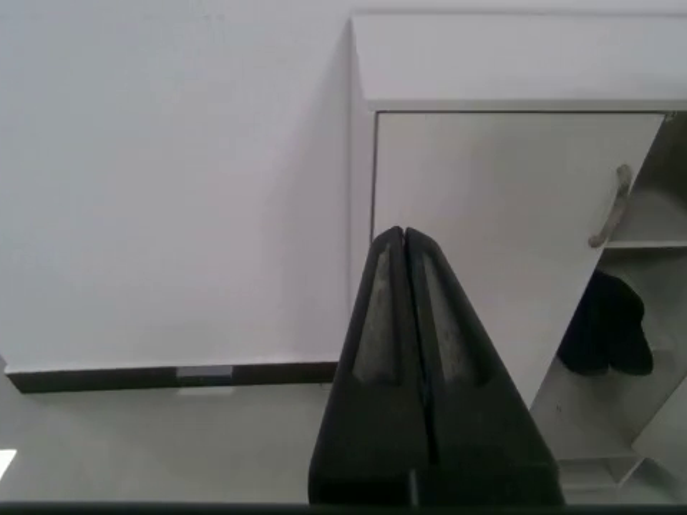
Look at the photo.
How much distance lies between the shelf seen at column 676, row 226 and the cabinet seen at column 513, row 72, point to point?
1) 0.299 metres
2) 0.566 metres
1
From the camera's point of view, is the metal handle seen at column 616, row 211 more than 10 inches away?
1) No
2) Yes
2
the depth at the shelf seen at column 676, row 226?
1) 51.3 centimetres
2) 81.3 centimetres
1
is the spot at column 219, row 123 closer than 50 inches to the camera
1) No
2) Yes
2
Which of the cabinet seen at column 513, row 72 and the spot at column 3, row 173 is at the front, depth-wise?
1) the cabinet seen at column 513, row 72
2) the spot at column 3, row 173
1
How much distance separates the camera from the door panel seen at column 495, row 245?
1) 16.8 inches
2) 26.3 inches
1
